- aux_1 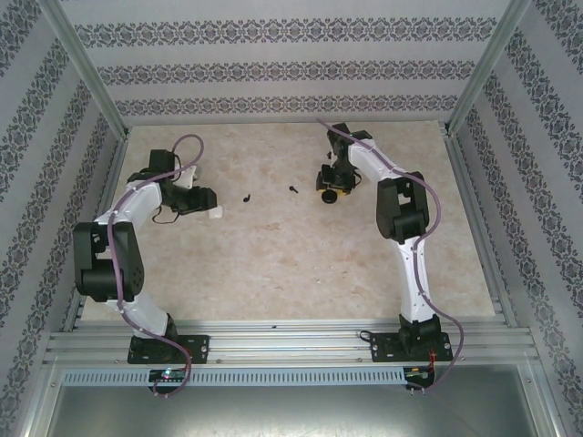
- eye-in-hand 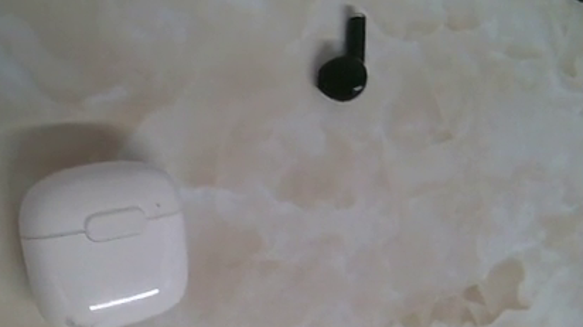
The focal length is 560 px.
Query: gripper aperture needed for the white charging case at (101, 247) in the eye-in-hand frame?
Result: About 4.4 cm
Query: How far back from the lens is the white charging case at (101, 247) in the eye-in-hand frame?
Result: About 14.6 cm
